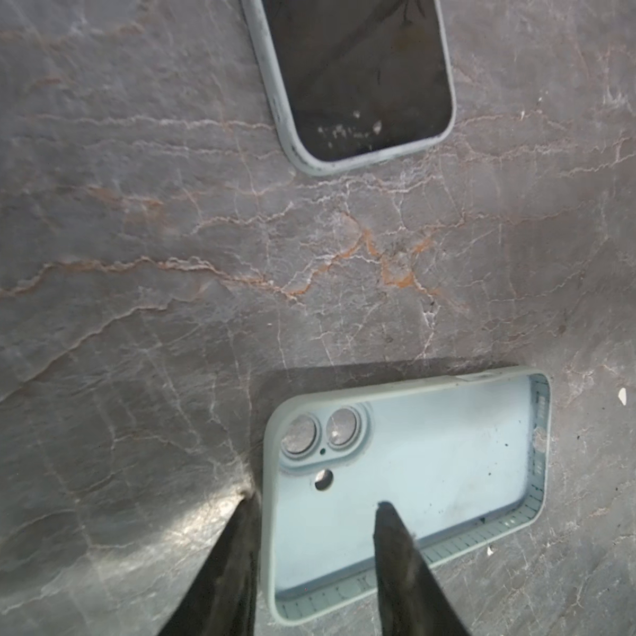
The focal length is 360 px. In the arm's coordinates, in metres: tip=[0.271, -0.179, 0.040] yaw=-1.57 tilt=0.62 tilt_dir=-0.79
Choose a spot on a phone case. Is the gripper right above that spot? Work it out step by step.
Phone case: at (321, 168)
Where the gripper would land: (272, 467)
Error right in the image ~ 0.015 m
Error up in the image ~ 0.095 m
Image right, in the arm's axes = (cos(yaw), sin(yaw)) = (cos(-1.57), sin(-1.57)) = (0.001, -1.000)
Image up, in the arm's axes = (-sin(yaw), cos(yaw)) = (1.000, 0.001)
Move = error right * image right + error up * image up = 0.015 * (0.001, -1.000) + 0.095 * (1.000, 0.001) = (0.095, -0.015) m
New position = tip + move = (0.271, -0.179) + (0.095, -0.015) = (0.366, -0.194) m
Length of the move = sqrt(0.095**2 + (-0.015)**2) = 0.096 m
Lined up (within 0.02 m)? 0.096 >= 0.02, so no
